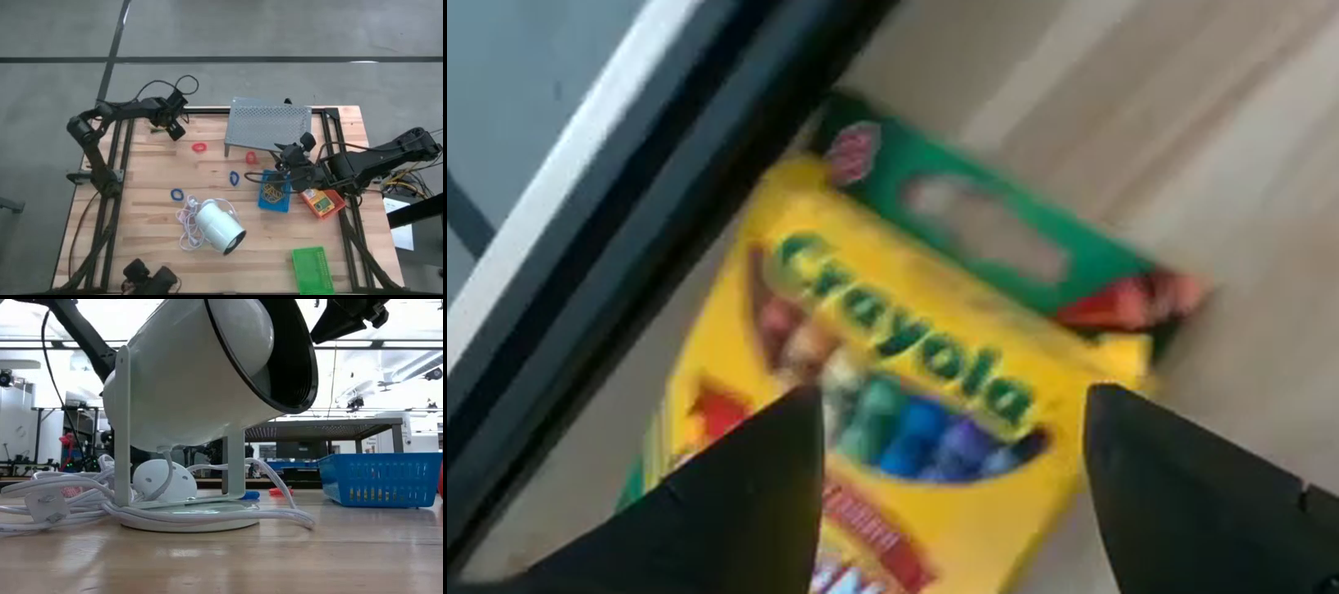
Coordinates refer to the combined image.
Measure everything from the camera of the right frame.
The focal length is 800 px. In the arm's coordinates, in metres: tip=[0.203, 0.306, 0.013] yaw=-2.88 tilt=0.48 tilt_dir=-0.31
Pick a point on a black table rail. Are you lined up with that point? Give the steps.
Black table rail: at (713, 121)
Spot straight below the gripper: (993, 388)
Gap right in the image ≈ -0.045 m
Gap up in the image ≈ 0.042 m
Image right, in the arm's axes = (cos(yaw), sin(yaw)) = (cos(-2.88), sin(-2.88)) = (-0.966, -0.259)
Image up, in the arm's axes = (-sin(yaw), cos(yaw)) = (0.259, -0.966)
Move = gap right * image right + gap up * image up = -0.045 * (-0.966, -0.259) + 0.042 * (0.259, -0.966) = (0.054, -0.029) m
New position = tip + move = (0.203, 0.306) + (0.054, -0.029) = (0.257, 0.277) m
Distance to move = sqrt(0.054^2 + (-0.029)^2) = 0.061 m
Lined up (within 0.02 m)? 0.061 >= 0.02, so no
